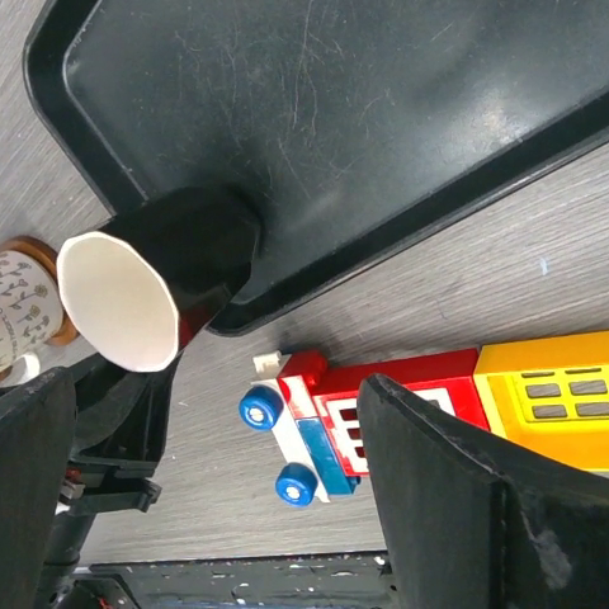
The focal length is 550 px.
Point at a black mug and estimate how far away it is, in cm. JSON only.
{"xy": [152, 272], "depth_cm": 27.4}
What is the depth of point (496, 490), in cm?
7.3
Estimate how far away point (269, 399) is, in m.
0.35
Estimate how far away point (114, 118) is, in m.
0.38
